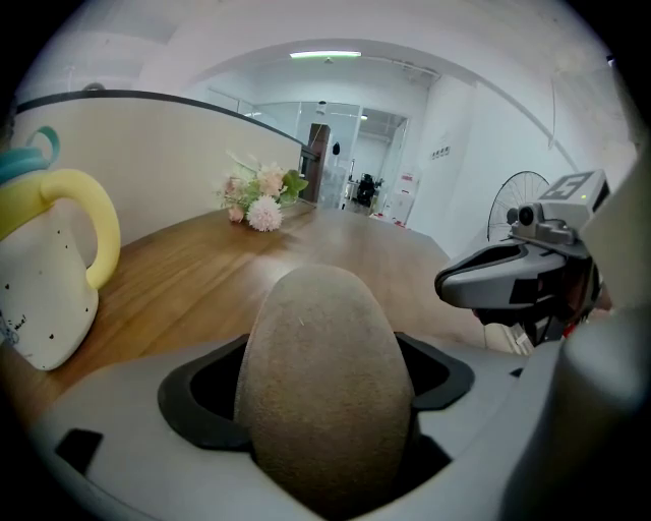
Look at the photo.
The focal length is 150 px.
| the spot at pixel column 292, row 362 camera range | 53 millimetres |
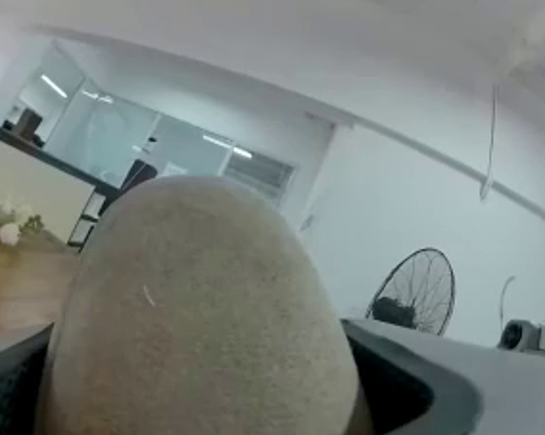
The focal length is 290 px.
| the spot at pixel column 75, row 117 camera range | 3439 millimetres |
